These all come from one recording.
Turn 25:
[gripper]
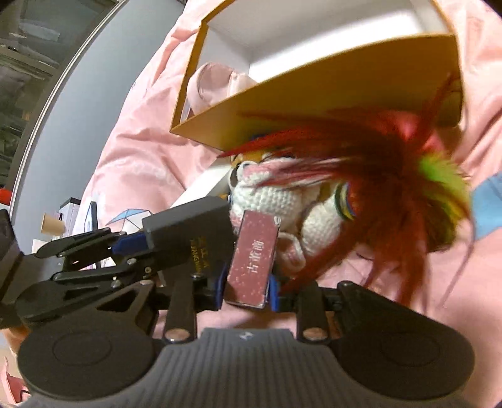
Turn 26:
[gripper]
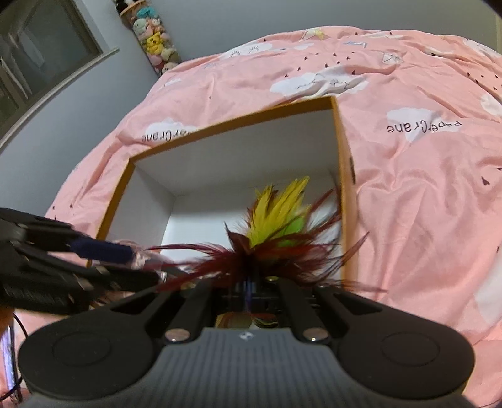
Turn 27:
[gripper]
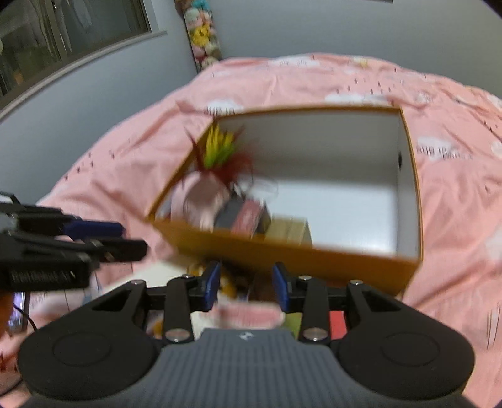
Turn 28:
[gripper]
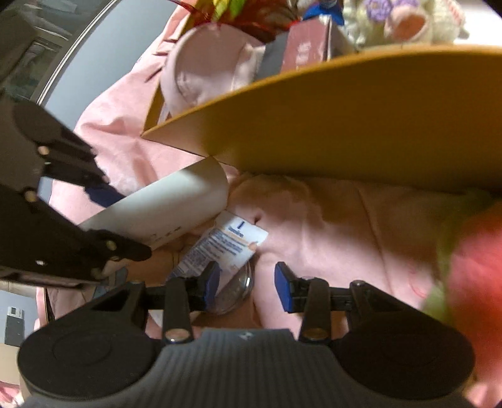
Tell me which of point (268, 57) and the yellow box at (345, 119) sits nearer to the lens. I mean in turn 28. the yellow box at (345, 119)
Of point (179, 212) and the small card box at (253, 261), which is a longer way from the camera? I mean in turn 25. That would be point (179, 212).
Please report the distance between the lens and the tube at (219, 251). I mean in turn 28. 190 mm from the camera.
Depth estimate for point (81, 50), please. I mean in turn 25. Estimated at 1001 mm.
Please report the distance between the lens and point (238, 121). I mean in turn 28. 95 mm.
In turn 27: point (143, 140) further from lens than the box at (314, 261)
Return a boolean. true
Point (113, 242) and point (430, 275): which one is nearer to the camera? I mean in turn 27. It's point (113, 242).
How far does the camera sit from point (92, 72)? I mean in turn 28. Roughly 977 mm.
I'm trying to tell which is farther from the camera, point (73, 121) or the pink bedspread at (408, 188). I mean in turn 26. I think point (73, 121).
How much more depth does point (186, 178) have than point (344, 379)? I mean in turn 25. Roughly 308 mm.
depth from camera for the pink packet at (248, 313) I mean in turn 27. 189 mm, roughly.
